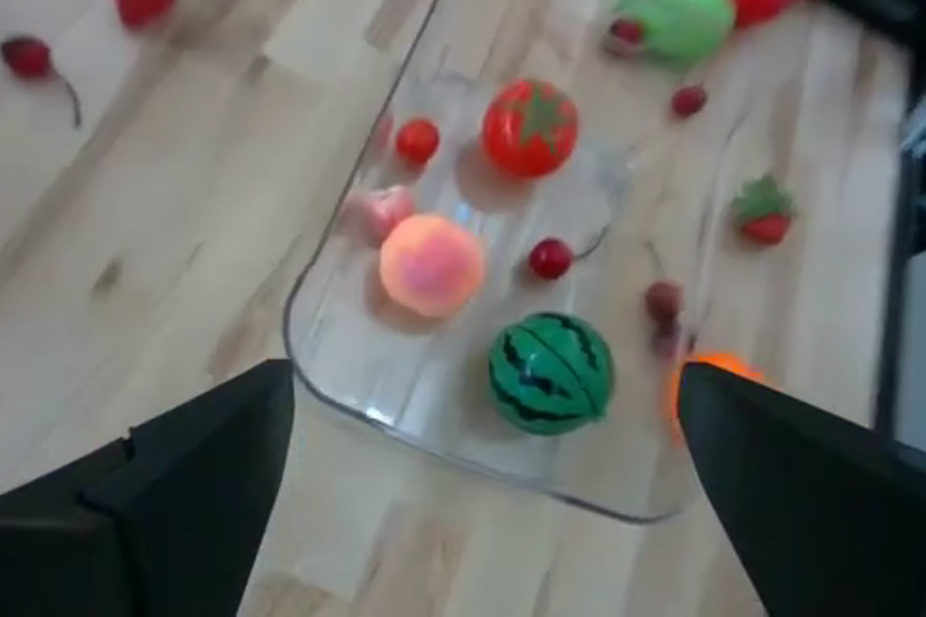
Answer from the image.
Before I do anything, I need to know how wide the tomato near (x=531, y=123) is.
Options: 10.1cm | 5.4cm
5.4cm
